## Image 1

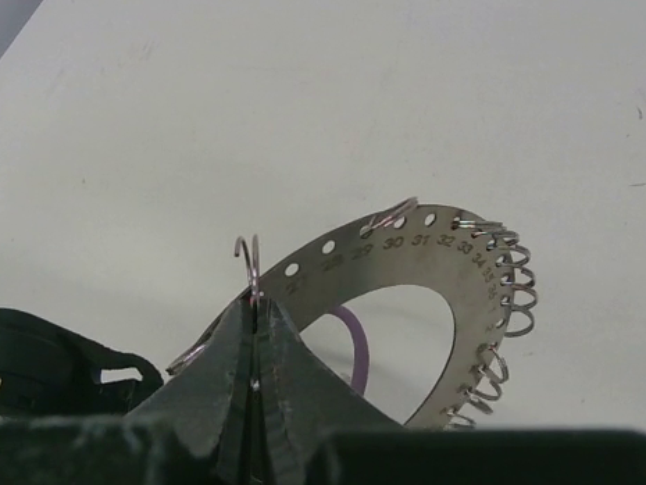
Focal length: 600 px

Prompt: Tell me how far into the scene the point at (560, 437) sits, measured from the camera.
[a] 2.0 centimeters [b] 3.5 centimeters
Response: [b]

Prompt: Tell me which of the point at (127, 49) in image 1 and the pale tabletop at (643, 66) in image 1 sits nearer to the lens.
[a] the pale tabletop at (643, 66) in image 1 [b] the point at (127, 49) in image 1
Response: [a]

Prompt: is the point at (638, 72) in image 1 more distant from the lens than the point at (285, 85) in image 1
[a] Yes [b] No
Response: [b]

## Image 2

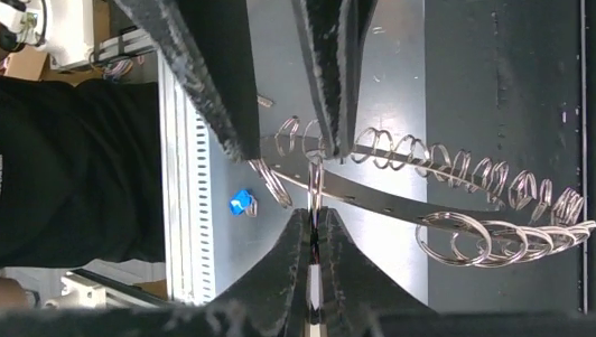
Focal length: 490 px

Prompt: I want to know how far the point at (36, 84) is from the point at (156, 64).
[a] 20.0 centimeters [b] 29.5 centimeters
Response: [b]

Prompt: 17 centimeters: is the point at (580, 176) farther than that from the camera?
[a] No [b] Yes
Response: [b]

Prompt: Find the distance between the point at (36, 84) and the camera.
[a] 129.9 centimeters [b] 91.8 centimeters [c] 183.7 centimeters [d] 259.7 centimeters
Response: [b]

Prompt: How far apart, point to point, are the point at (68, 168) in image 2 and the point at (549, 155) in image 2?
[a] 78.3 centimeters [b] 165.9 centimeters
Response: [a]

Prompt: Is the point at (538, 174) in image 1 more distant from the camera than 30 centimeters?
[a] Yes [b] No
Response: [a]

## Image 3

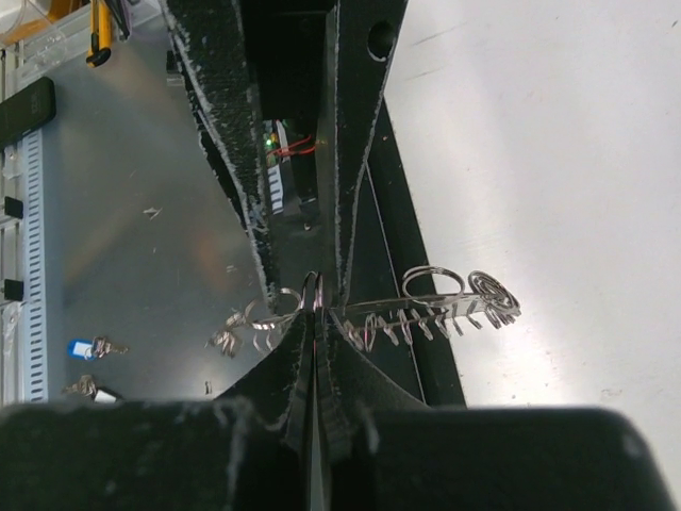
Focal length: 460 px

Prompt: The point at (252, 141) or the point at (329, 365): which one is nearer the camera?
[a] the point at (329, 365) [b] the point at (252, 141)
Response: [a]

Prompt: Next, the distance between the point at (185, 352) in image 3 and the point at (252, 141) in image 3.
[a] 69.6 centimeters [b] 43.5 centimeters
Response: [b]

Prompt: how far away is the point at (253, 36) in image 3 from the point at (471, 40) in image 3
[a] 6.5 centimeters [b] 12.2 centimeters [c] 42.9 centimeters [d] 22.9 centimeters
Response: [c]

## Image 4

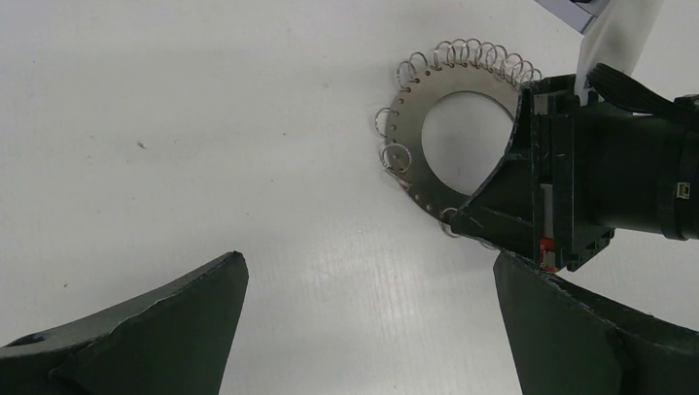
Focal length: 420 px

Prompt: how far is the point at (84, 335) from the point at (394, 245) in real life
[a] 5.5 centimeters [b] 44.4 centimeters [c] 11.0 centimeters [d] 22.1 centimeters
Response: [d]

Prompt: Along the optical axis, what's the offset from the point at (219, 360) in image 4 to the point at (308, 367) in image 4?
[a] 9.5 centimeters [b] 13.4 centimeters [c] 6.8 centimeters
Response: [b]

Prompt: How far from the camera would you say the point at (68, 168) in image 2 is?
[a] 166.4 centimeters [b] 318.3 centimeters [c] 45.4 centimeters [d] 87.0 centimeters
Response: [d]

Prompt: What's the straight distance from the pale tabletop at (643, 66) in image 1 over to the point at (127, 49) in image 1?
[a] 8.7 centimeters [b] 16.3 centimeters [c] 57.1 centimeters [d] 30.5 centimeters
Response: [c]

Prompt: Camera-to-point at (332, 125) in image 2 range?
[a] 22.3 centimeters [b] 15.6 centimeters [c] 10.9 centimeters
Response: [c]

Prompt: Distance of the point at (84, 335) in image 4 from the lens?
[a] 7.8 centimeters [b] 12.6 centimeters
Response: [a]

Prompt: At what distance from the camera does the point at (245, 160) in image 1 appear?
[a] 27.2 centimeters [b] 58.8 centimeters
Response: [b]

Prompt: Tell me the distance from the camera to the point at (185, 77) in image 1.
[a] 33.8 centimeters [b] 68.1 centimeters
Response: [b]

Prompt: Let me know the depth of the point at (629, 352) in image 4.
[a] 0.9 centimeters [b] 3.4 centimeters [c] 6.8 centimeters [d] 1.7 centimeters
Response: [c]

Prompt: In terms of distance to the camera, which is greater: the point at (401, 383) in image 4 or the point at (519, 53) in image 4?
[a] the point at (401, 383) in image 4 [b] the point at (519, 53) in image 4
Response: [b]

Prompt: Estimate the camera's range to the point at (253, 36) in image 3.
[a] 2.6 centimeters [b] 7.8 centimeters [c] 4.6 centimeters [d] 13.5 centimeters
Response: [d]

